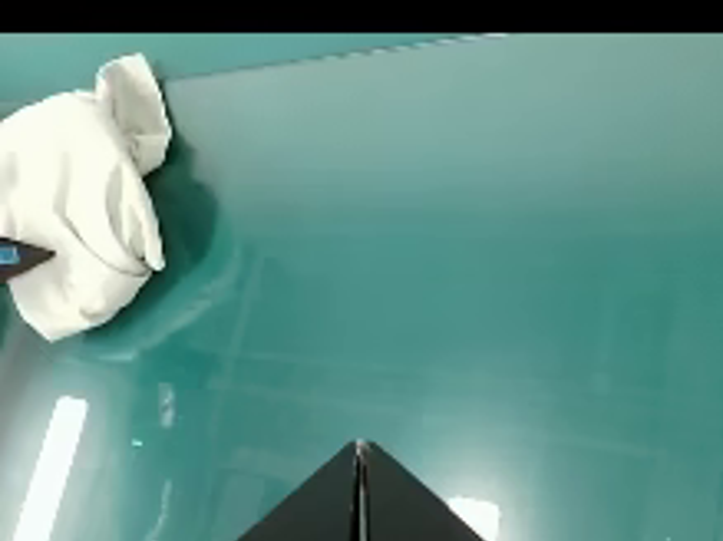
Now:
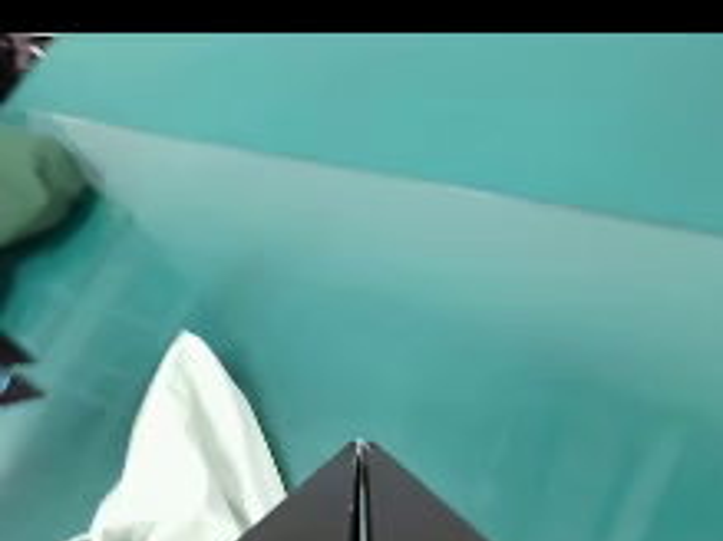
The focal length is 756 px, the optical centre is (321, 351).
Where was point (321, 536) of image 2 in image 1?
on the gripper
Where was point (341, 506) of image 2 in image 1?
on the gripper
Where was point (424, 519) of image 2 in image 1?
on the gripper
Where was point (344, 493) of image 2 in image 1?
on the gripper
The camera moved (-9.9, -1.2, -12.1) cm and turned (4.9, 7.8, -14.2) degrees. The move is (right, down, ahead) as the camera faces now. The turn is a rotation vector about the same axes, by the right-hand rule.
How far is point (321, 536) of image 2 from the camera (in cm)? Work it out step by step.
Same point in image 1: it moves with the camera, so can't triangulate
Estimated depth ≈ 11.9 cm
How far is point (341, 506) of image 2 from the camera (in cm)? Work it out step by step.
Same point in image 1: it moves with the camera, so can't triangulate
Estimated depth ≈ 13.2 cm
